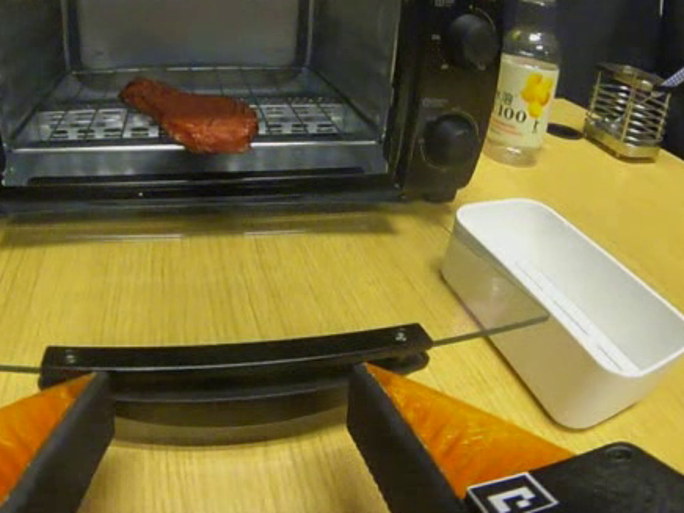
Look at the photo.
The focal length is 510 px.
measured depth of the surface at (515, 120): 40.5 cm
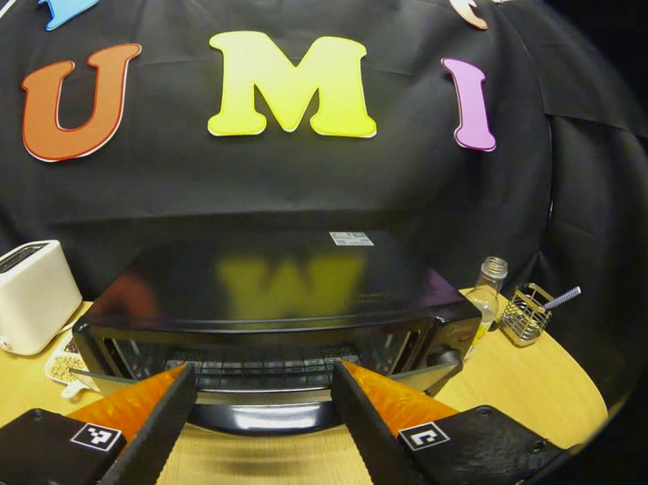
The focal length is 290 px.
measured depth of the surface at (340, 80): 48.5 cm
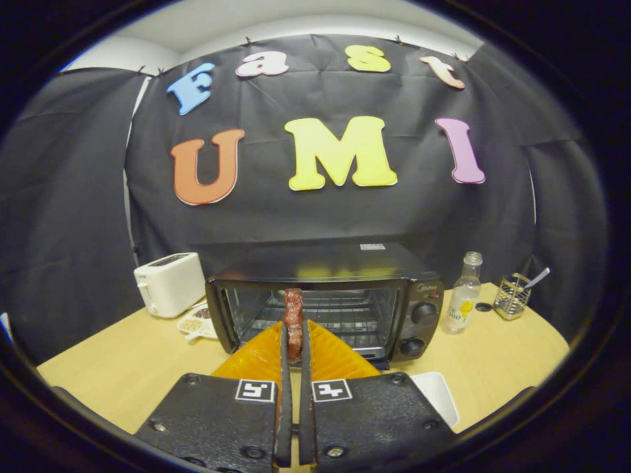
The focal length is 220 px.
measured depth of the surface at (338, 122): 63.1 cm
